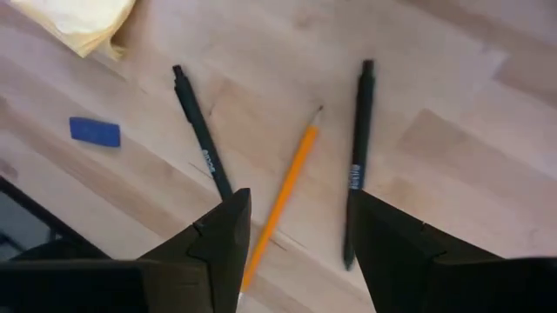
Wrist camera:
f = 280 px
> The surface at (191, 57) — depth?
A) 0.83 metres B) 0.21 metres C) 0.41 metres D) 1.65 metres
B) 0.21 metres
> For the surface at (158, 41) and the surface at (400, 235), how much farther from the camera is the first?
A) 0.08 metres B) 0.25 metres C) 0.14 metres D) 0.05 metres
C) 0.14 metres
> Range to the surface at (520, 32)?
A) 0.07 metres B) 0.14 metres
B) 0.14 metres
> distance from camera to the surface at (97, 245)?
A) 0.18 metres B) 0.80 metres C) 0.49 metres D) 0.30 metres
D) 0.30 metres
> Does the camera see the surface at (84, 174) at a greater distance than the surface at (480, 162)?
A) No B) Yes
B) Yes
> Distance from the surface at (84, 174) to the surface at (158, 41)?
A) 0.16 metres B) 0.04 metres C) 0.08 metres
A) 0.16 metres
